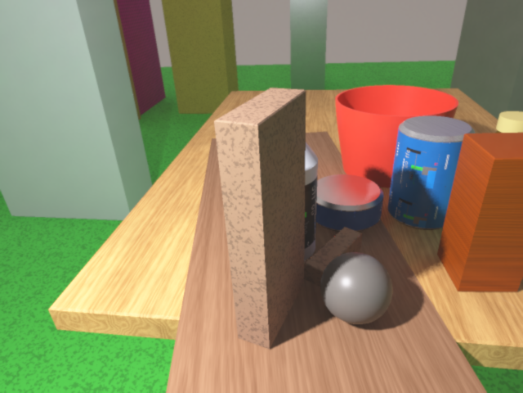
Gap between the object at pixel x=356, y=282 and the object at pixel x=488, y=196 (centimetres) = 7.1
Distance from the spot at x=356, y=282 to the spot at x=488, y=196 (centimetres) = 12.1
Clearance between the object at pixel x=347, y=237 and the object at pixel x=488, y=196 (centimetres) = 7.5
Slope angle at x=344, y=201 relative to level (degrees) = 2
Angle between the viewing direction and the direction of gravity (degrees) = 61
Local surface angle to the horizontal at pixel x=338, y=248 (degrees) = 1
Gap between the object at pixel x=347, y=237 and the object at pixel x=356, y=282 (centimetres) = 1.0
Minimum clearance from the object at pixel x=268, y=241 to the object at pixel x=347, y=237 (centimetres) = 0.5
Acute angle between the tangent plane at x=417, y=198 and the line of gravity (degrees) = 0
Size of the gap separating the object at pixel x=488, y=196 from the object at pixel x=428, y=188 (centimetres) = 4.0
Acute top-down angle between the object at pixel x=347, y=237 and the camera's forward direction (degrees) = 42
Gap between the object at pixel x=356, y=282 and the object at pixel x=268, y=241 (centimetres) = 2.2
